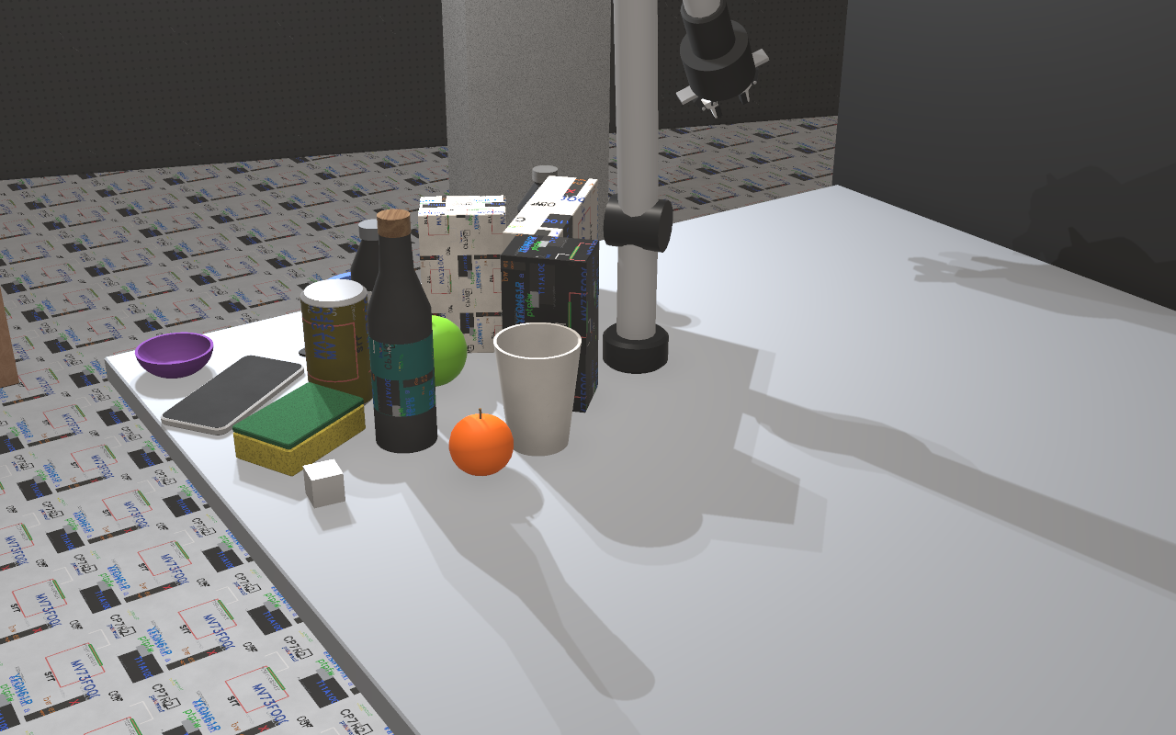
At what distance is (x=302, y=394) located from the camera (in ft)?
4.332

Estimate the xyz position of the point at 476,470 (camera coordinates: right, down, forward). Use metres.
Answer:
(-0.102, 0.095, 1.228)

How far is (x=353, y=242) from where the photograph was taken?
4005mm

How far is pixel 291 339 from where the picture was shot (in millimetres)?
1521

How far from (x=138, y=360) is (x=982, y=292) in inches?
39.18

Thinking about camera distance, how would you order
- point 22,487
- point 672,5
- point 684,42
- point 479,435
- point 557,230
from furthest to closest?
1. point 672,5
2. point 22,487
3. point 684,42
4. point 557,230
5. point 479,435

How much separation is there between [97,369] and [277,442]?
85.45 inches

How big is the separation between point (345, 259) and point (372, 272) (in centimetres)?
253.7

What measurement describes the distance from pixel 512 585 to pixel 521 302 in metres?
0.336

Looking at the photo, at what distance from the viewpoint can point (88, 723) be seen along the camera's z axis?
6.852 feet

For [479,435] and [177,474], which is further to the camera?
[177,474]

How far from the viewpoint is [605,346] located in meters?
1.451

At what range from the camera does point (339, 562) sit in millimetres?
1121

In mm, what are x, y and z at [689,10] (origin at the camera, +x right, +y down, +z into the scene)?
(118, -416, 1564)

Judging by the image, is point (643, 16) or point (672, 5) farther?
point (672, 5)

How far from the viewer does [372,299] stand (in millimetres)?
1238

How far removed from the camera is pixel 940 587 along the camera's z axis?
1094mm

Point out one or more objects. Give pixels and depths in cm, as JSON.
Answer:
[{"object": "phone", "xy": [232, 395], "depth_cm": 137.7}, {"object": "cup", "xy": [537, 384], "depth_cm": 124.0}]
